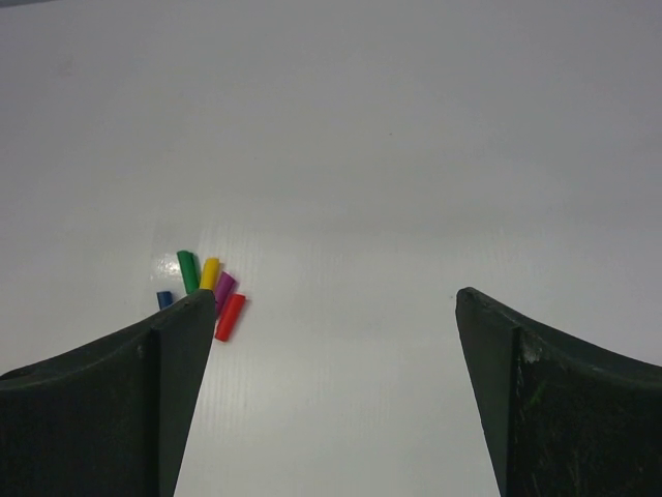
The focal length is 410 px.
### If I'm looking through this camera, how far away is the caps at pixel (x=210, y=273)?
356mm

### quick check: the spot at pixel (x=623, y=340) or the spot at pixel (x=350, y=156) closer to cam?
the spot at pixel (x=623, y=340)

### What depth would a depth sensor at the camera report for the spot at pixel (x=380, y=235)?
352mm

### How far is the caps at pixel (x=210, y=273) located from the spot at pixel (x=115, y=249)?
111mm

